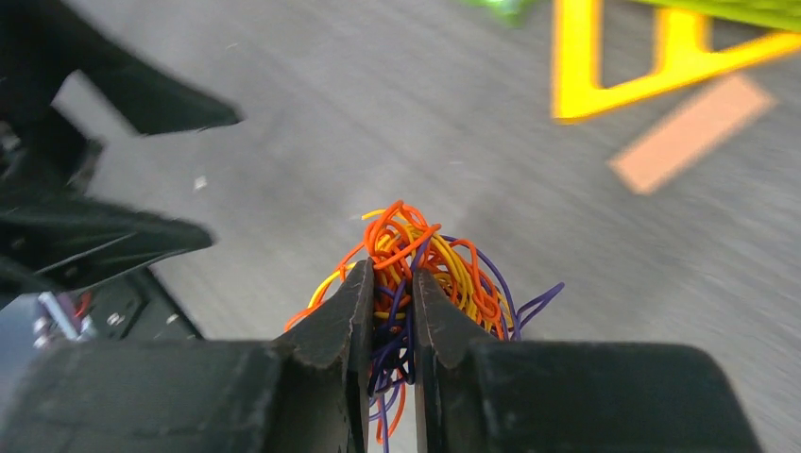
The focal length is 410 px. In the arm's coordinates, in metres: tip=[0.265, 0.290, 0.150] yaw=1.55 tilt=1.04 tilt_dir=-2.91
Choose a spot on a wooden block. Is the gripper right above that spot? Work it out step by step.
Wooden block: pixel (732, 103)
Where the gripper would land: (476, 272)
Gap right in the picture ~ 0.140 m
Gap up in the picture ~ 0.089 m
Picture right, in the arm's axes = (cos(yaw), sin(yaw)) = (cos(1.55), sin(1.55)) = (0.021, 1.000)
Picture up, in the arm's axes = (-sin(yaw), cos(yaw)) = (-1.000, 0.021)
Move = gap right * picture right + gap up * picture up = 0.140 * (0.021, 1.000) + 0.089 * (-1.000, 0.021) = (-0.086, 0.142) m
Goal = tip + move = (0.265, 0.290) + (-0.086, 0.142) = (0.179, 0.432) m
Distance to move = sqrt((-0.086)**2 + 0.142**2) = 0.166 m
Lined up (within 0.02 m)? 0.166 >= 0.02, so no
